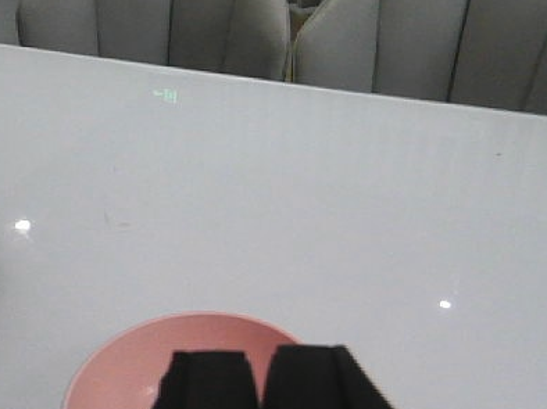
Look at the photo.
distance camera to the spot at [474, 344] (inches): 18.9
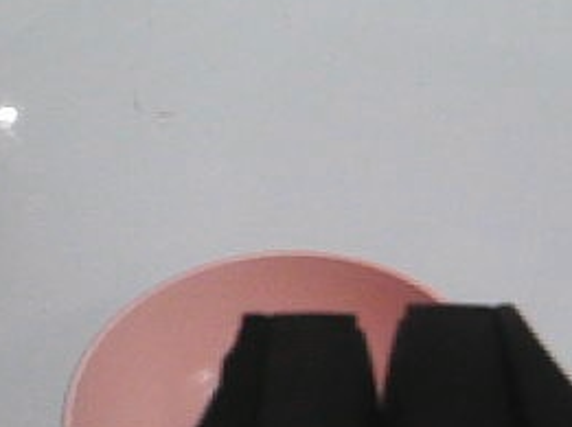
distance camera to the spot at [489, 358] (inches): 4.0
